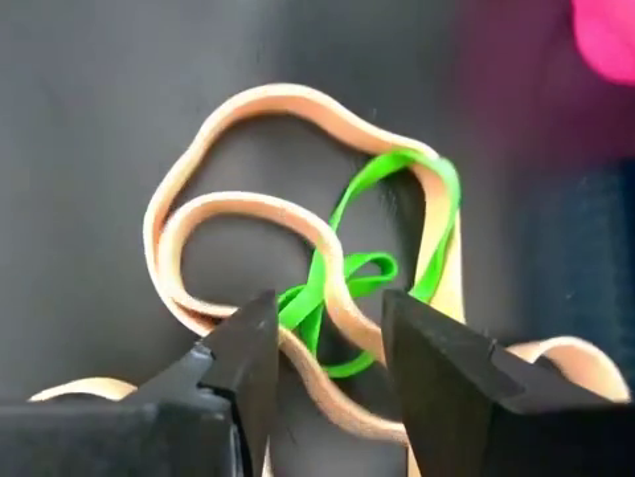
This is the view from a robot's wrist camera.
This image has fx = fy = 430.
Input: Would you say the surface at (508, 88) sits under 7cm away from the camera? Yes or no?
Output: no
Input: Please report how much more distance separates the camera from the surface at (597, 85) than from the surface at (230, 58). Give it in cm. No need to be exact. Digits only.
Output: 3
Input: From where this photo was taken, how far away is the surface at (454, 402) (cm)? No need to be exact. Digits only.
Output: 7
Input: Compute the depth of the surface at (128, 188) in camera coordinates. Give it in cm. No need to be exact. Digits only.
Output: 13
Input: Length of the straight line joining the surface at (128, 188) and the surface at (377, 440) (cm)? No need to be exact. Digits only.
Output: 11
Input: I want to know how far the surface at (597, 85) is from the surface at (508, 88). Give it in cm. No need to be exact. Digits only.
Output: 4
